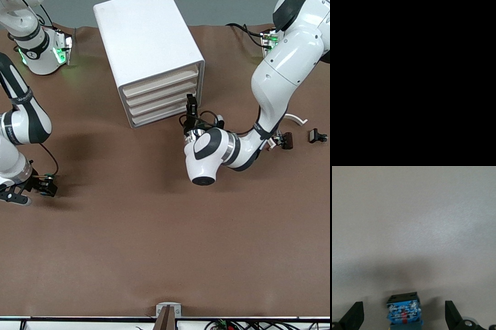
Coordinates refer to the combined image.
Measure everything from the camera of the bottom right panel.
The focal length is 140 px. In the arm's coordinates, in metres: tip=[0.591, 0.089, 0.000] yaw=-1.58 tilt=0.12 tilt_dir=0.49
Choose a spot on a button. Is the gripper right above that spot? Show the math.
Button: pixel (404, 314)
Where the gripper would land: (404, 303)
Error right in the image ≈ 0.003 m
Error up in the image ≈ -0.003 m
Image right, in the arm's axes = (cos(yaw), sin(yaw)) = (cos(-1.58), sin(-1.58)) = (-0.009, -1.000)
Image up, in the arm's axes = (-sin(yaw), cos(yaw)) = (1.000, -0.009)
Move = error right × image right + error up × image up = 0.003 × (-0.009, -1.000) + (-0.003) × (1.000, -0.009) = (-0.003, -0.003) m
Goal = tip + move = (0.591, 0.089) + (-0.003, -0.003) = (0.588, 0.086) m
Length of the move = √((-0.003)² + (-0.003)²) = 0.004 m
Lined up (within 0.02 m)? 0.004 < 0.02, so yes
